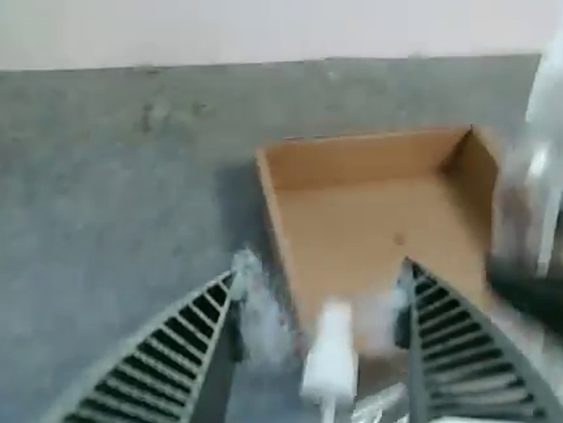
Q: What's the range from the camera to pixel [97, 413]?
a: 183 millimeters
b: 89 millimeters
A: b
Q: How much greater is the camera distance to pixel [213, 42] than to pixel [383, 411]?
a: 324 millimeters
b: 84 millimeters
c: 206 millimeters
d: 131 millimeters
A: c
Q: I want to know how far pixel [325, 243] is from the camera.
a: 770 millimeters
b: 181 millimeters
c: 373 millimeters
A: c
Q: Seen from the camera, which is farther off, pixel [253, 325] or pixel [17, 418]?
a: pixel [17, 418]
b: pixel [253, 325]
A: a
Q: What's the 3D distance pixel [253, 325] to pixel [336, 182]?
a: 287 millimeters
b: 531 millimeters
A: a
